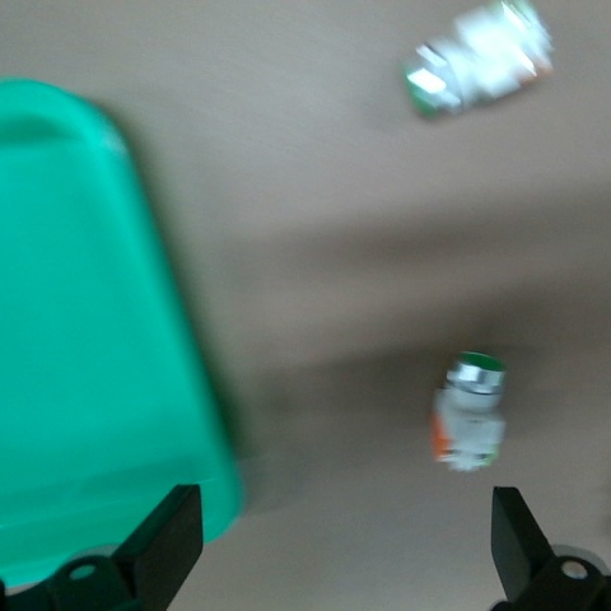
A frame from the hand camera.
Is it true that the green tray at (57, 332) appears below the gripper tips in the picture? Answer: No.
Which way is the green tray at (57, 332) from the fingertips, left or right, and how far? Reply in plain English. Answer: 17.5 cm left, roughly.
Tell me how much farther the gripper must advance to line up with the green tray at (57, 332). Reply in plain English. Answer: 12.0 cm more.
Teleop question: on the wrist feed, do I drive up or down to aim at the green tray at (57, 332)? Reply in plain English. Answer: I'd say up.
